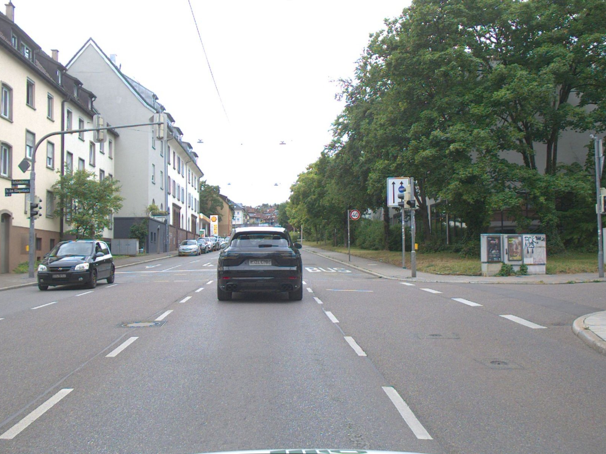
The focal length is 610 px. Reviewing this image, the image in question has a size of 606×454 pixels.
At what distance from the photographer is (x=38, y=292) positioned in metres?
18.0

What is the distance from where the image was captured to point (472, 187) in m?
27.8

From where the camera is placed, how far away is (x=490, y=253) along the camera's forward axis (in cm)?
2263

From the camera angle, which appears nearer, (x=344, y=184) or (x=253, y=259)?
(x=253, y=259)

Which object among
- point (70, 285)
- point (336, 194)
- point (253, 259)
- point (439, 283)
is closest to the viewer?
point (253, 259)

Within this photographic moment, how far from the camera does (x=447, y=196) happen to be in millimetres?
26497

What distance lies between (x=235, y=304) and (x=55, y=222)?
94.7 feet

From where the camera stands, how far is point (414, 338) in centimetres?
883

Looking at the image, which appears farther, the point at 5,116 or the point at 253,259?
the point at 5,116

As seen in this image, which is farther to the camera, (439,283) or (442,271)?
(442,271)

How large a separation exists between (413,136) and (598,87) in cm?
1087

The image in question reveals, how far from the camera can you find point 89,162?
1799 inches

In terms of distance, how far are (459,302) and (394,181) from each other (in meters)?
15.0

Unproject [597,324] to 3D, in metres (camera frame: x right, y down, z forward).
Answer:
(4.44, 1.40, 9.35)

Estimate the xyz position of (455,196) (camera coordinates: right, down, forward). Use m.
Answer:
(6.81, -1.31, 27.54)

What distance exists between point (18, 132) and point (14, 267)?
8.40m

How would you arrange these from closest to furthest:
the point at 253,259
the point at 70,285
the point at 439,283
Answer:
1. the point at 253,259
2. the point at 70,285
3. the point at 439,283

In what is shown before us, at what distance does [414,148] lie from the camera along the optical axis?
28.1 meters

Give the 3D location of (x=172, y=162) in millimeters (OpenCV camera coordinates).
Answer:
(-14381, -6715, 66833)

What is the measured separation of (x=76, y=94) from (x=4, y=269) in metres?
24.5

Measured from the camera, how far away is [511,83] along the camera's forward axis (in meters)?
27.1

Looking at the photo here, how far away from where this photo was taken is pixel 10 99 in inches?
1257

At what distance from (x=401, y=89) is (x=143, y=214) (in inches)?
1219
